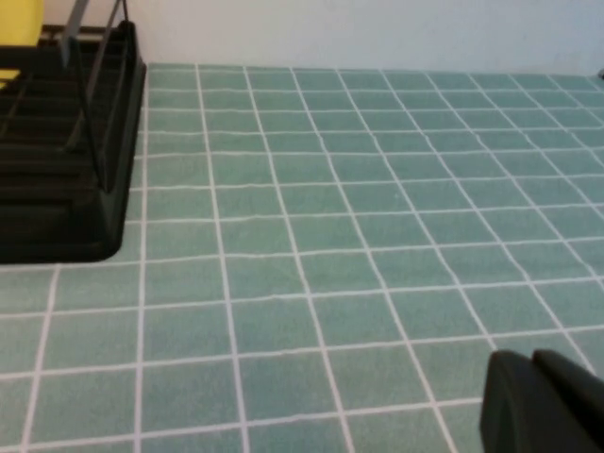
Q1. Estimate the real-world distance between the spot at pixel 40,139 and the table near 311,237. (in cm) Round it.
A1. About 21 centimetres

Q2. Tell me the distance between the spot at pixel 425,82 and the spot at pixel 528,206. (in cm) Round it.
A2. About 20 centimetres

Q3. So how far is the spot at pixel 426,293 from the spot at pixel 461,388? (in cm) Round it.
A3. About 7 centimetres

Q4. In terms of depth, which comes first from the camera: the spot at pixel 523,140 or the table near 311,237?
A4. The table near 311,237

Q5. Work out which of the spot at pixel 461,388 and the spot at pixel 426,293 is closer to the camera.
A5. The spot at pixel 461,388

Q6. Depth check: is the spot at pixel 528,206 in front of the spot at pixel 425,82 from the camera's point of view?
A6. Yes

Q7. Between the spot at pixel 595,331 and the spot at pixel 523,140, what's the distance? (in cm) Round it.
A7. About 22 centimetres

Q8. Could you estimate how far the spot at pixel 40,139 is from the camera? (in cm) Round it.
A8. About 41 centimetres

